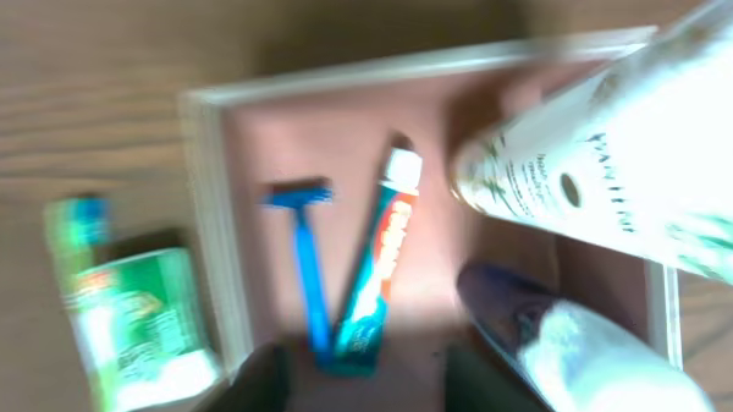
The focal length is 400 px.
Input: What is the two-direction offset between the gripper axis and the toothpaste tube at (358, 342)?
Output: right: 0.3 cm / down: 11.3 cm
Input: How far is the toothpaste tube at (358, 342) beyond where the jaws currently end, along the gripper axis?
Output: 12.7 cm
